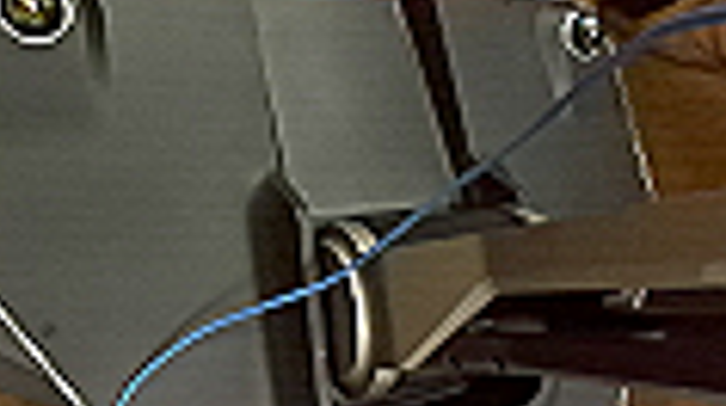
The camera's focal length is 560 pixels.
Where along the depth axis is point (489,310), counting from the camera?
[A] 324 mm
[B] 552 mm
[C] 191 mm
[A]
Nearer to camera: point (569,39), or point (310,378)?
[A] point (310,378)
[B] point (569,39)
[A]
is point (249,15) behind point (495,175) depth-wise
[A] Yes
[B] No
[B]
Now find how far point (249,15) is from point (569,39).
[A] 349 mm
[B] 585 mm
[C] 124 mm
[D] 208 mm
[A]
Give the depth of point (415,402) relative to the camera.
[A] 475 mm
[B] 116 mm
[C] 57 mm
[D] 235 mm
[A]
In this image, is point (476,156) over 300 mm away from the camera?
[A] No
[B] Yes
[B]
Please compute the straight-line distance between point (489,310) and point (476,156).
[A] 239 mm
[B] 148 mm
[A]
